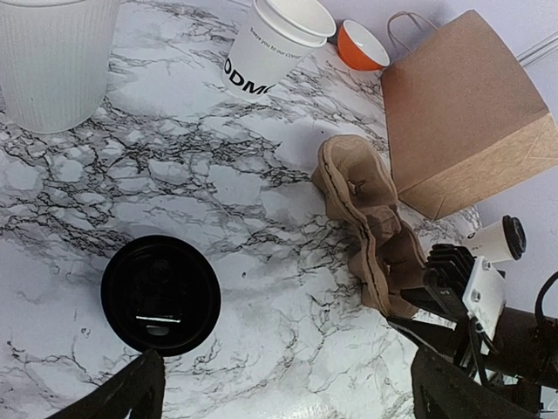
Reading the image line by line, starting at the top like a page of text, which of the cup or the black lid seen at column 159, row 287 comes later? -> the black lid
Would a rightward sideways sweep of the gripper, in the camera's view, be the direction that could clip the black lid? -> no
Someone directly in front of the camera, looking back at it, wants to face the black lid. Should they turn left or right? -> right
